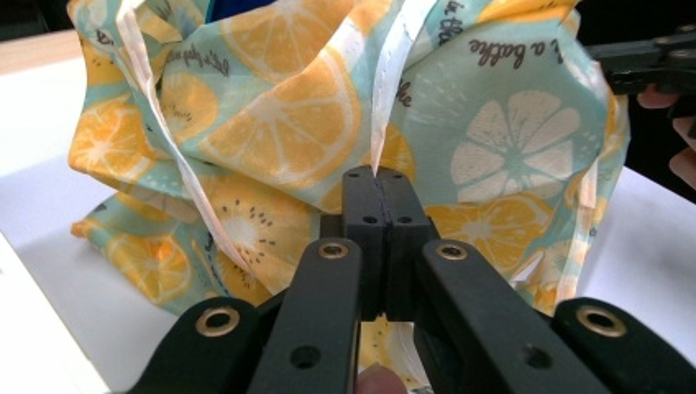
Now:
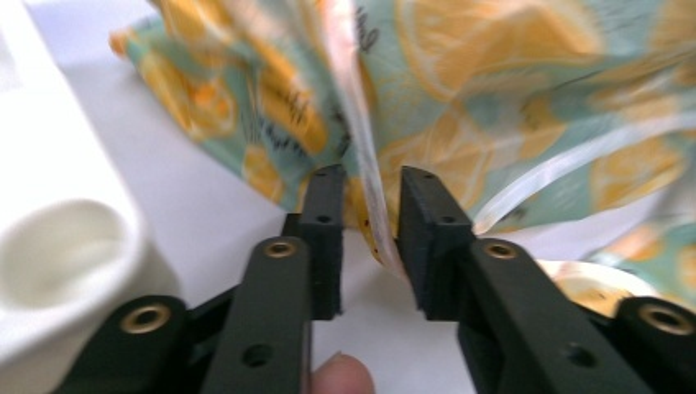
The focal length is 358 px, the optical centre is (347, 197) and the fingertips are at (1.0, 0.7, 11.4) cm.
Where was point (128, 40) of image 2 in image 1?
[91, 227]
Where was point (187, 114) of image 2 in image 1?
[155, 279]
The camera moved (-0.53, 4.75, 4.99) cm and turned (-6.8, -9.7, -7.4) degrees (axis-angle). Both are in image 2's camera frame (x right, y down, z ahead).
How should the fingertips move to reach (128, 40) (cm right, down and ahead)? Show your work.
Match in image 1: (91, 227)
Lens distortion: small
With the camera's turn undone = (91, 227) rotated by (6.8, 9.7, 7.4) degrees = (174, 157)
Parallax in y = 157 - 40 = 117 px
Pixels from centre = 157 - 197 = -40 px
Depth = (focal length * move down - pixels from centre * move ahead) / parallax = (358 * 4.75 - (-40) * 4.99) / 117 = (1700.5 - (-199.6)) / 117 = 1900.1 / 117 = 16.2 cm
Right of the camera = (x - centre x) * depth / focal length = (128 - 347) * 16.2 / 358 = -9.9 cm
Down from the camera = (y - centre y) * depth / focal length = (40 - 197) * 16.2 / 358 = -7.1 cm
Offset = (right, down, depth) - fingertips = (-9.9, -7.1, 16.2) - (1.0, 0.7, 11.4) = (-10.9, -7.8, 4.8) cm
Between the fingers? no
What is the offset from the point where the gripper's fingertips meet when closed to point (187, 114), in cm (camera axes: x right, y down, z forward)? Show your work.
Match in image 1: (155, 279)
Lens distortion: small
With the camera's turn undone = (155, 279) rotated by (6.8, 9.7, 7.4) degrees = (224, 212)
Parallax in y = 212 - 114 = 98 px
Pixels from centre = 212 - 197 = 15 px
Depth = (focal length * move down - pixels from centre * move ahead) / parallax = (358 * 4.75 - 15 * 4.99) / 98 = (1700.5 - 74.85) / 98 = 1625.65 / 98 = 16.6 cm
Right of the camera = (x - centre x) * depth / focal length = (187 - 347) * 16.6 / 358 = -7.4 cm
Down from the camera = (y - centre y) * depth / focal length = (114 - 197) * 16.6 / 358 = -3.8 cm
Offset = (right, down, depth) - fingertips = (-7.4, -3.8, 16.6) - (1.0, 0.7, 11.4) = (-8.4, -4.5, 5.2) cm
Between the fingers? no
